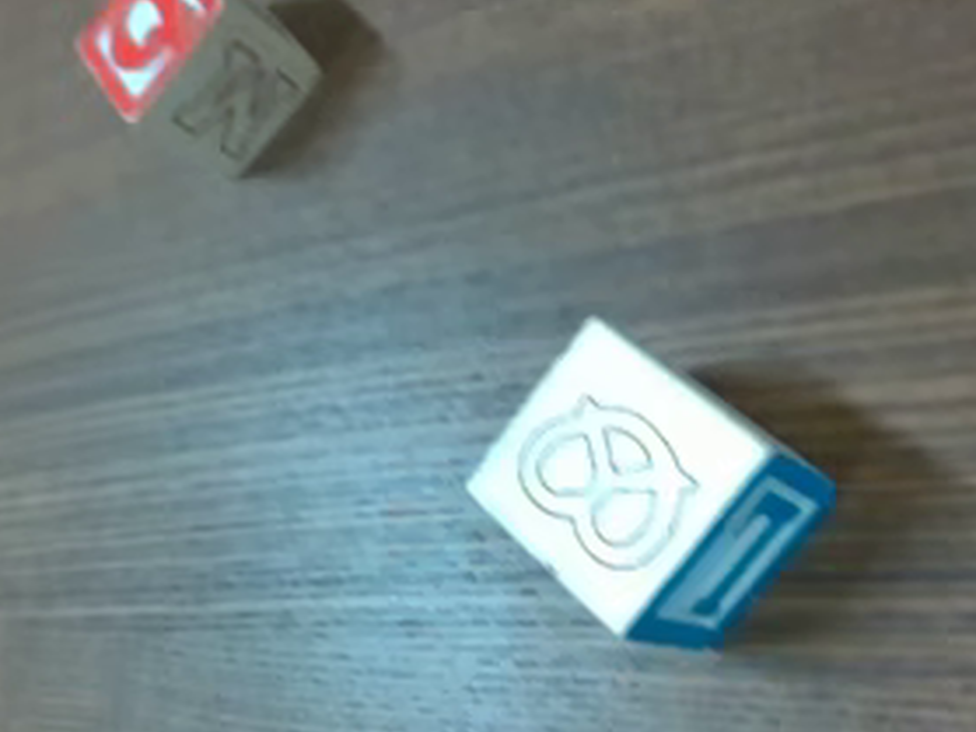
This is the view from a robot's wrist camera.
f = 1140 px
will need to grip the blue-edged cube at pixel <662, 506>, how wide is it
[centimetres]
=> 4.1cm
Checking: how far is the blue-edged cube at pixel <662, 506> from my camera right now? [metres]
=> 0.136m
